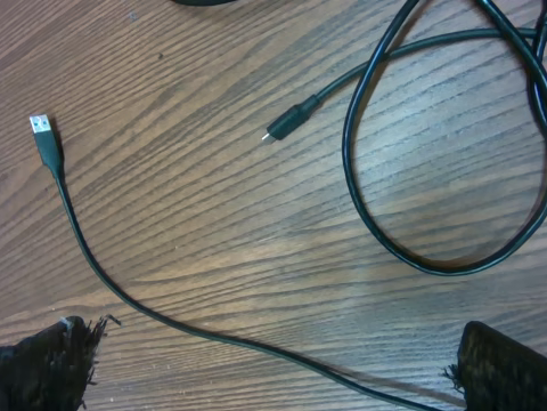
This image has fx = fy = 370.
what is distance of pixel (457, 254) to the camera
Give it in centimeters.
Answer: 19.6cm
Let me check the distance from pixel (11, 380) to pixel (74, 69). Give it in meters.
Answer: 0.280m
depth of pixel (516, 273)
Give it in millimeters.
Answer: 186mm
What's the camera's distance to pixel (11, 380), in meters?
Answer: 0.065m
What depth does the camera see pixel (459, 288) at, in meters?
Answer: 0.196m
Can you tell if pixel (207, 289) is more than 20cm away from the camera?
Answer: Yes
